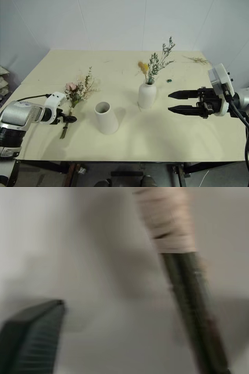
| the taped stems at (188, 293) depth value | 9 centimeters |
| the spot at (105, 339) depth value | 11 centimeters |
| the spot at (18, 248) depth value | 11 centimeters |
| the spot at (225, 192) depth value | 10 centimeters |
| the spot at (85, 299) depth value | 11 centimeters |
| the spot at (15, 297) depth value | 11 centimeters |
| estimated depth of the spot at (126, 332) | 11 centimeters |
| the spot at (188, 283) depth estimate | 9 centimeters |
